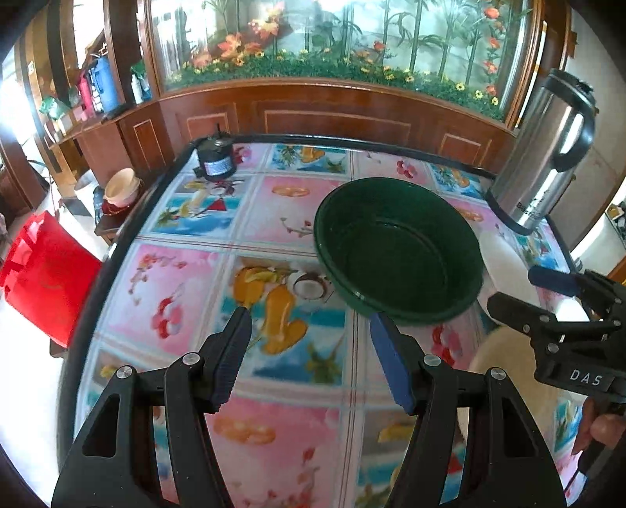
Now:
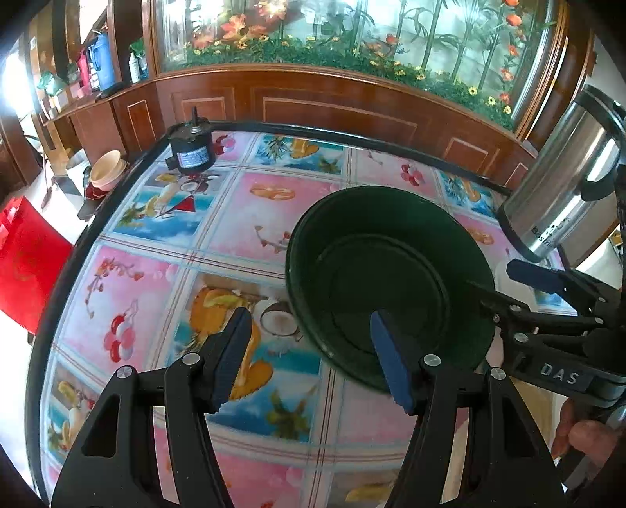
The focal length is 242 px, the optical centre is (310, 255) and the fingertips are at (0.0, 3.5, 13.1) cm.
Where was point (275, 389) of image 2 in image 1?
[310, 341]
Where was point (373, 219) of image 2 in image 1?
[375, 204]
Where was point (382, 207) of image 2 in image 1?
[382, 194]
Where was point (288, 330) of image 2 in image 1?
[317, 294]
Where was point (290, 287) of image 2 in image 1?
[315, 262]
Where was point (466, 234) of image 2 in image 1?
[457, 214]
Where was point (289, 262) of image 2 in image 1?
[312, 243]
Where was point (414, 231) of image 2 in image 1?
[409, 211]
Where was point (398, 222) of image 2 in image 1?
[396, 205]
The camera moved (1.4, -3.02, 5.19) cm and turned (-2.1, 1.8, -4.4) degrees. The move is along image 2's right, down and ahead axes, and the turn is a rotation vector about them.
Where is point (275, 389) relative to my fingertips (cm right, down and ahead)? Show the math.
Same point in image 1: (310, 341)
Lens distortion: too large to triangulate
Depth by eye ≈ 15.9 cm
Right of the camera ≈ -2.6 cm
Down from the camera ≈ 10.0 cm
Offset = (right, down, depth) − fingertips = (-2.6, 10.0, 15.9) − (0.0, 3.5, 13.1) = (-2.6, 6.5, 2.8) cm
Between the fingers? no
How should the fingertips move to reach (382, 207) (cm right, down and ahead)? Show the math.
Same point in image 1: (382, 194)
Lens distortion: too large to triangulate
Depth by eye ≈ 21.2 cm
Right of the camera ≈ 6.7 cm
Down from the camera ≈ -4.5 cm
Offset = (right, down, depth) − fingertips = (6.7, -4.5, 21.2) − (0.0, 3.5, 13.1) = (6.7, -8.0, 8.1) cm
Between the fingers? no
